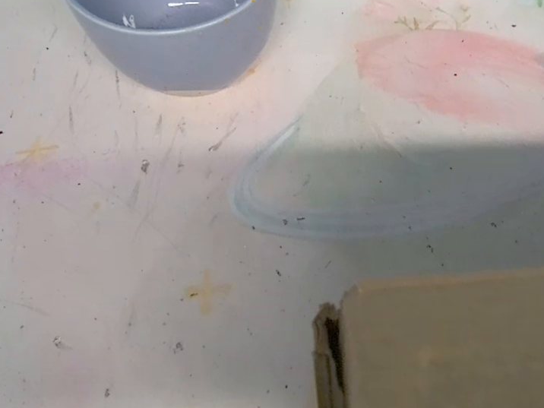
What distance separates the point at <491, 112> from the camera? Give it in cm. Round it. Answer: 32 cm
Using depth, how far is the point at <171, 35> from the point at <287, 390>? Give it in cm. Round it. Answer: 18 cm
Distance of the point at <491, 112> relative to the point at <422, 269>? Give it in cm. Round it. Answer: 12 cm
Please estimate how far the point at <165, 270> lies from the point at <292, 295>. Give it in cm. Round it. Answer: 7 cm
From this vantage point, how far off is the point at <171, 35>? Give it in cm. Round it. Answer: 27 cm
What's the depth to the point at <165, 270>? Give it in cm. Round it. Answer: 29 cm
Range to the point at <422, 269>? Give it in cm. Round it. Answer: 28 cm
